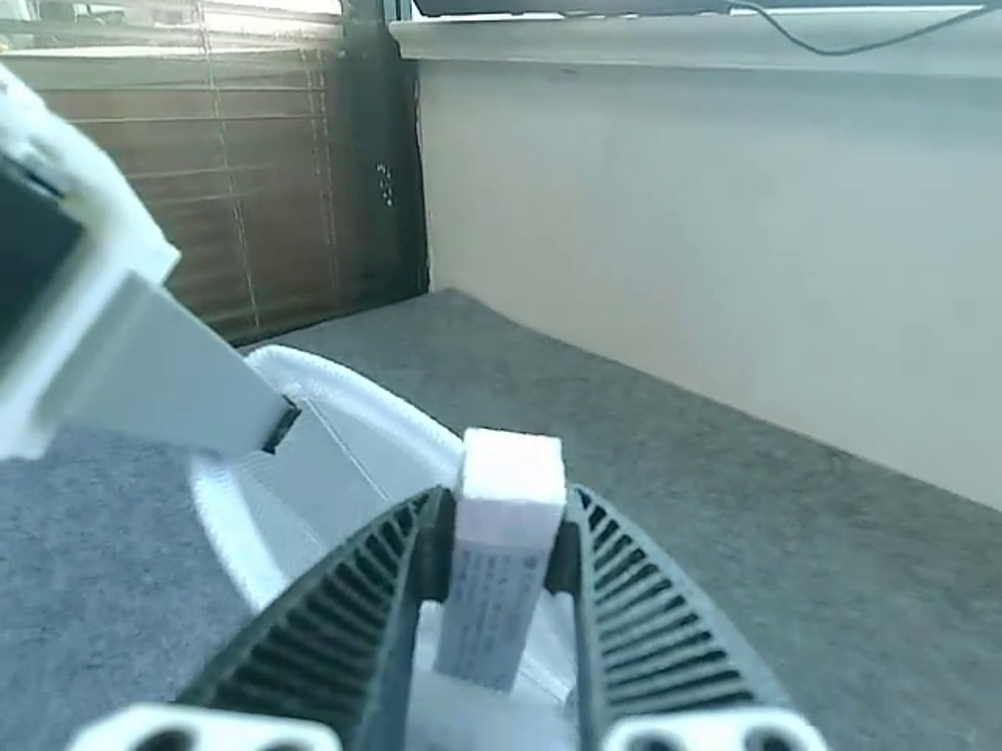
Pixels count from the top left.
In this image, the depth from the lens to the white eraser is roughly 12 centimeters.
